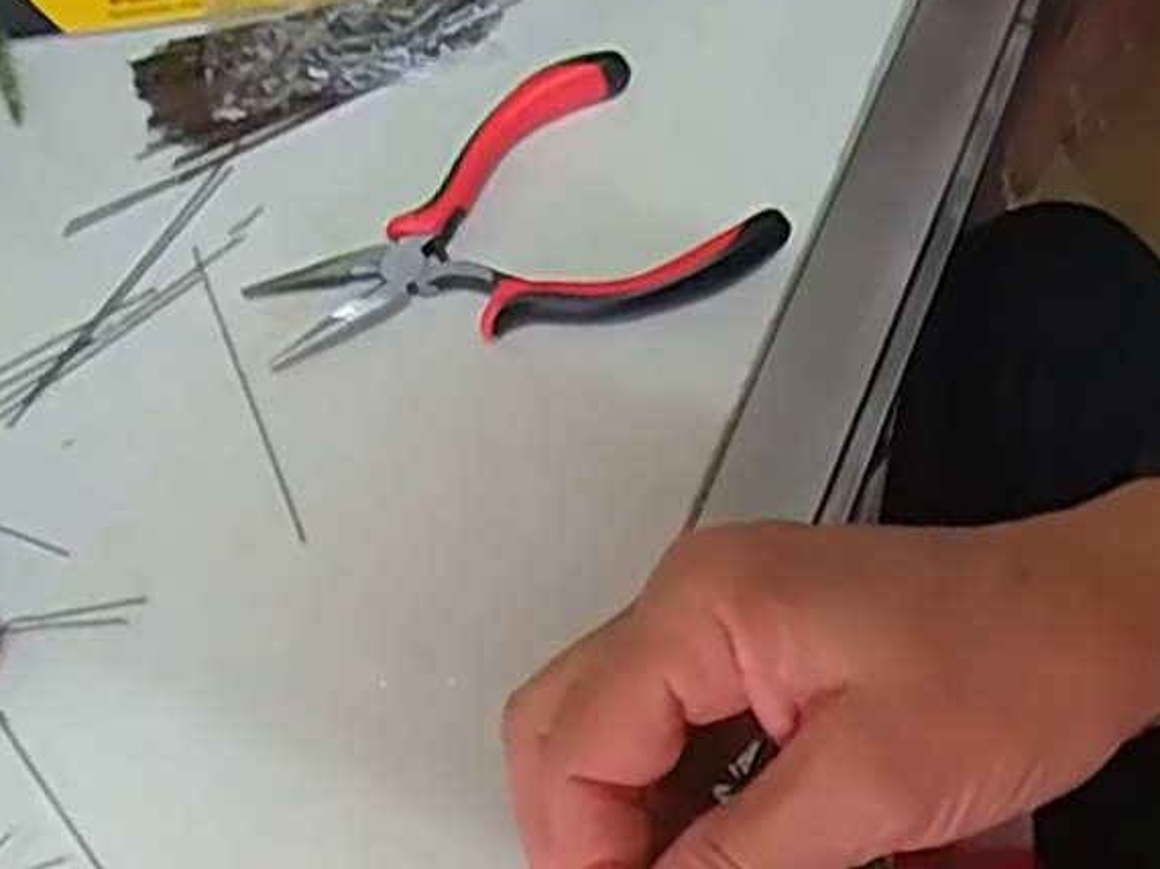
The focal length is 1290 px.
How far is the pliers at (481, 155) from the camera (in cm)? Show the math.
Opposite edges: (242, 292), (788, 224)
Physical span parallel to the image plane ≈ 15.3 cm
Span in pixels = √((788 − 242)² + (292 − 224)²) = 550 px
Distance = focal length × physical span ÷ span in pixels = 1290 × 15.3 ÷ 550 = 35.9 cm
